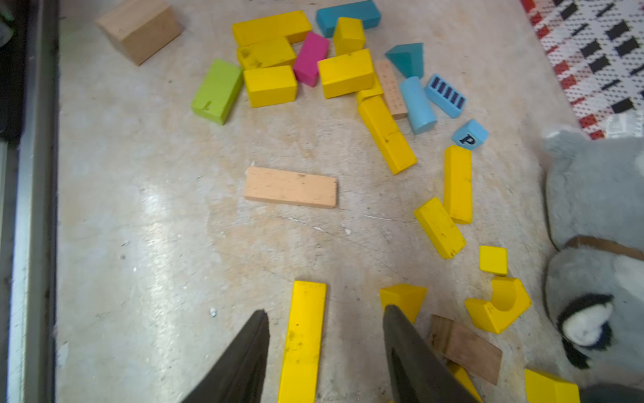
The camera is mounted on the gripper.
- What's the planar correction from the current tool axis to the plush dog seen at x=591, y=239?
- The in-plane displacement from the gripper axis to the plush dog seen at x=591, y=239 amounts to 29.5 cm to the right and 6.2 cm down.
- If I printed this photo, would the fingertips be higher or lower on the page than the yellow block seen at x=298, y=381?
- The fingertips are higher in the photo.
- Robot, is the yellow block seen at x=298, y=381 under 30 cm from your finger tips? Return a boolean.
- true
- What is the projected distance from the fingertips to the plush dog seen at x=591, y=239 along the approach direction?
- The plush dog seen at x=591, y=239 lies ahead of the gripper tips, along the gripper axis, by 14.4 cm.
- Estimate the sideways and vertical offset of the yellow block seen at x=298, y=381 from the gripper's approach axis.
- The alignment correction needed for the yellow block seen at x=298, y=381 in the gripper's own frame is 2.2 cm to the left and 12.3 cm down.
